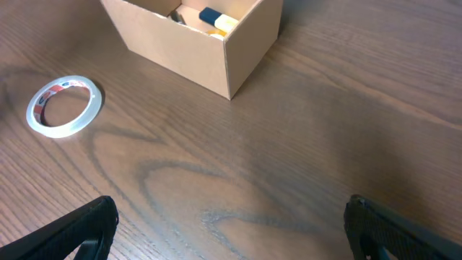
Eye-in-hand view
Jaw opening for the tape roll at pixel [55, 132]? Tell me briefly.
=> Best guess: 9.3 centimeters.
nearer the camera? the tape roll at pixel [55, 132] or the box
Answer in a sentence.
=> The box is nearer the lens.
